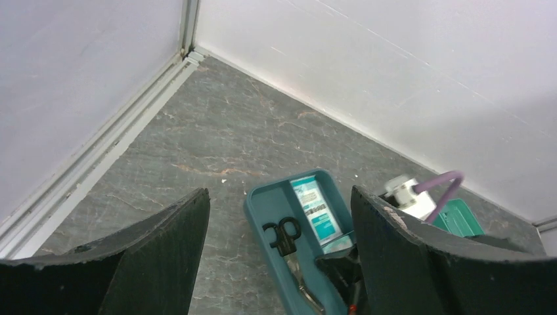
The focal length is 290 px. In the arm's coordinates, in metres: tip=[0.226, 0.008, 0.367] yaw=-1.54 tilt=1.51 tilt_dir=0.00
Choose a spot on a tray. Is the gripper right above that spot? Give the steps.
Tray: at (263, 204)
Where the gripper would land: (193, 301)
Error right in the picture: about 0.059 m
Error up in the picture: about 0.106 m
Picture right, in the arm's axes = (cos(yaw), sin(yaw)) = (cos(-1.54), sin(-1.54)) = (0.031, -1.000)
Picture up, in the arm's axes = (-sin(yaw), cos(yaw)) = (1.000, 0.031)
Move = error right * picture right + error up * picture up = 0.059 * (0.031, -1.000) + 0.106 * (1.000, 0.031) = (0.108, -0.056) m
Goal = tip + move = (0.226, 0.008) + (0.108, -0.056) = (0.334, -0.048) m
Distance to move = sqrt(0.108^2 + (-0.056)^2) = 0.122 m
Lined up (within 0.02 m)? 0.122 >= 0.02, so no
